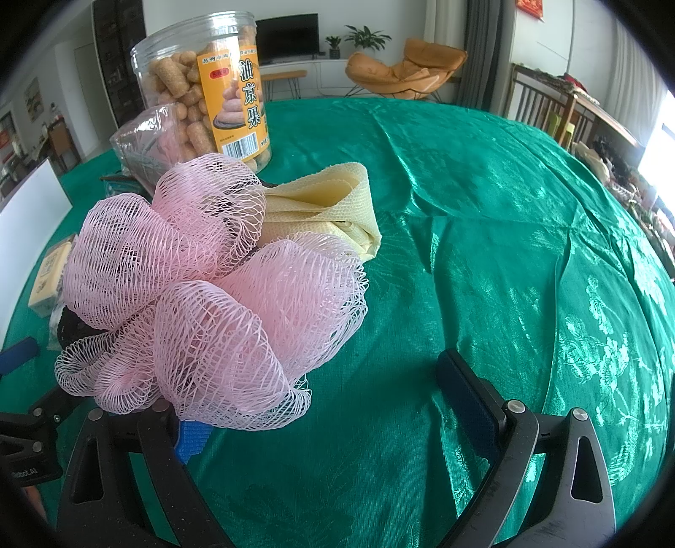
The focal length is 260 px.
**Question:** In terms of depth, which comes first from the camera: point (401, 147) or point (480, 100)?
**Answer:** point (401, 147)

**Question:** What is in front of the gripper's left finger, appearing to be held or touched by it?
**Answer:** A pink mesh bath puff

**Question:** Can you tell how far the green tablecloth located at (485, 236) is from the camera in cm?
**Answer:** 16.5

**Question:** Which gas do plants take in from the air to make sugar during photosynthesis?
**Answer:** Carbon dioxide

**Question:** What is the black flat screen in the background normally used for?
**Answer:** It is normally used for watching shows, films and other video.

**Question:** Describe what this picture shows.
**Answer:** A gripper reaches over a table with a shiny green cloth, where a pink mesh puff, a folded yellow cloth and a clear jar of tan snacks sit, with a living room behind.

